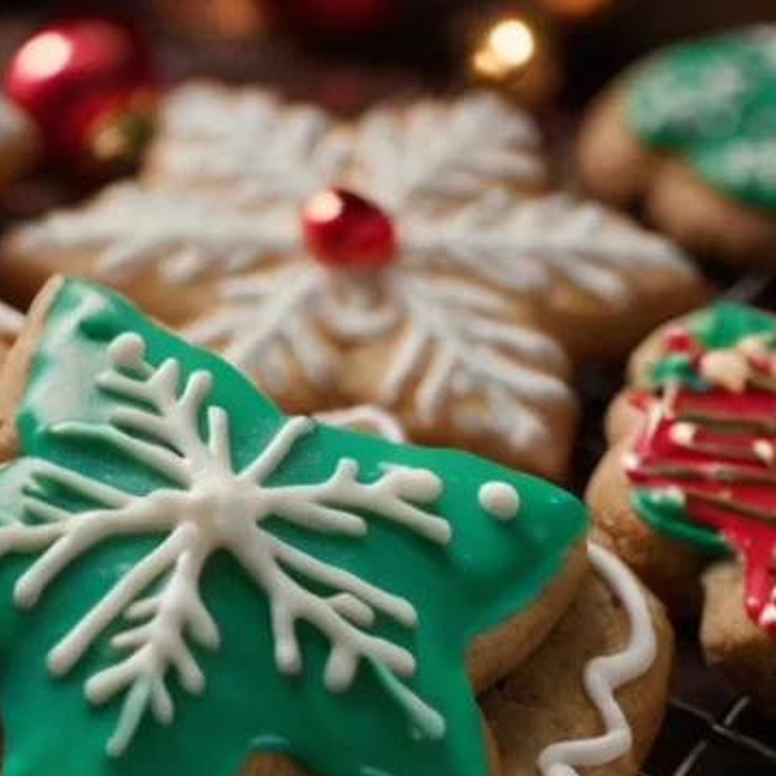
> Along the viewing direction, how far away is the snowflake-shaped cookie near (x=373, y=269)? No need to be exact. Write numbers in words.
Thirty centimetres.
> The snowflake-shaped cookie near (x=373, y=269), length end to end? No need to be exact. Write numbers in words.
Nine centimetres.
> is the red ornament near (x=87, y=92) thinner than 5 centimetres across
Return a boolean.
True
